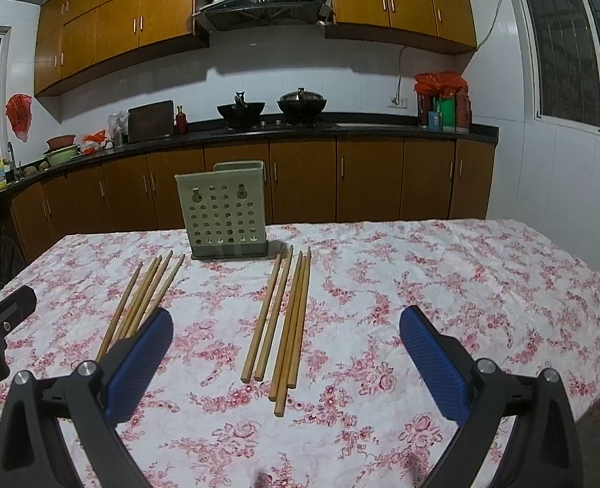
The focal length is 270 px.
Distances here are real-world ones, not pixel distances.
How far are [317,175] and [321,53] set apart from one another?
1.02 meters

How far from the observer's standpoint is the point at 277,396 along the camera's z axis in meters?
0.21

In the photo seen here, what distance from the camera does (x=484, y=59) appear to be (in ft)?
4.21

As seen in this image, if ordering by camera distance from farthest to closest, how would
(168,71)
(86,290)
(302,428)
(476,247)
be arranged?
(168,71) > (476,247) > (86,290) > (302,428)

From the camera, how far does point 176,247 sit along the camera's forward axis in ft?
1.53

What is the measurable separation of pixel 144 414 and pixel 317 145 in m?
1.45

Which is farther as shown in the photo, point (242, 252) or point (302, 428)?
point (242, 252)

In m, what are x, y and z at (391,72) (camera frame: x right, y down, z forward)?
(0.719, -1.304, 1.725)

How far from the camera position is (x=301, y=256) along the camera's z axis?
1.390 feet

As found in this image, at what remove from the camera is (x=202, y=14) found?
116.3cm

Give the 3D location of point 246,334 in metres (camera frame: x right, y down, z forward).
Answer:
(-0.057, 0.098, 0.279)

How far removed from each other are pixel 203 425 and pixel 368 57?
7.343 ft

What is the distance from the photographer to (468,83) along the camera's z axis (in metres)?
1.56

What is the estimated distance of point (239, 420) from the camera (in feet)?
0.61

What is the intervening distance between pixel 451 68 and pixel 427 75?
343 mm

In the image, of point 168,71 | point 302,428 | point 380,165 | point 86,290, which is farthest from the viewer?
point 168,71

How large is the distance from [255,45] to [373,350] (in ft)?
6.87

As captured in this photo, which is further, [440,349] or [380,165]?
[380,165]

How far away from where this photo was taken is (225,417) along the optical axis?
0.613 feet

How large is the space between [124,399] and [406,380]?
0.751ft

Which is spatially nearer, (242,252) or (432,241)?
(242,252)

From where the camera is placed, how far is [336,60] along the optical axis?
5.527 ft

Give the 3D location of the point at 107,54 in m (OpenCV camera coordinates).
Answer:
(-1.340, -1.320, 1.201)
